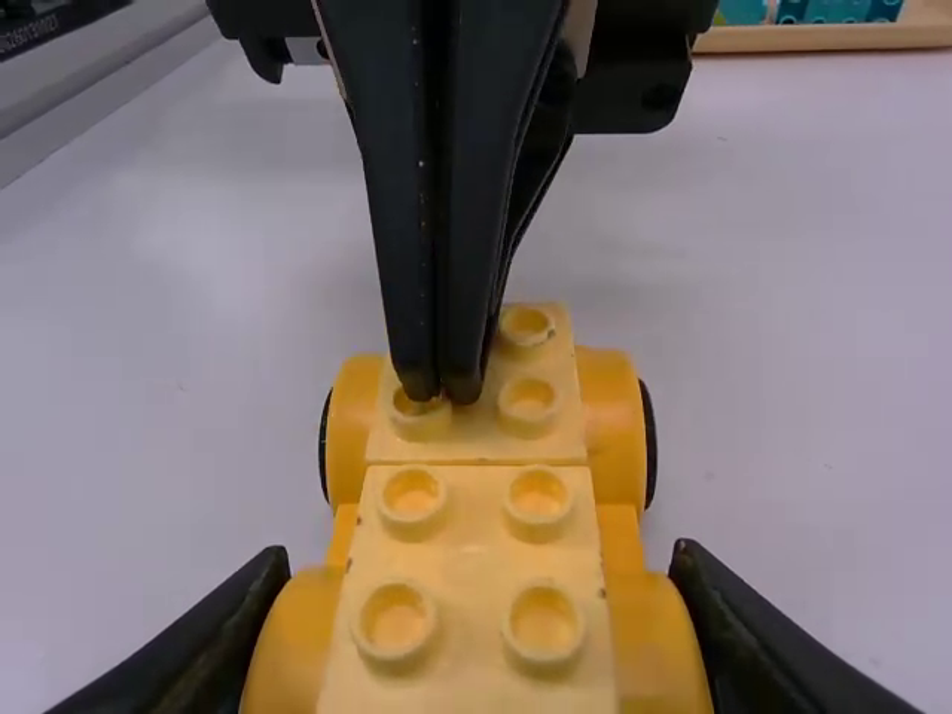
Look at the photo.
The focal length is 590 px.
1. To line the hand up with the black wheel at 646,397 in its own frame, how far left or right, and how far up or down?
3.0 centimetres to the right, then 2.1 centimetres up
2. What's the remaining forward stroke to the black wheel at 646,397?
2.3 centimetres
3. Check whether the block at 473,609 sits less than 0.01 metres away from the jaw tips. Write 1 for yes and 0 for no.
0
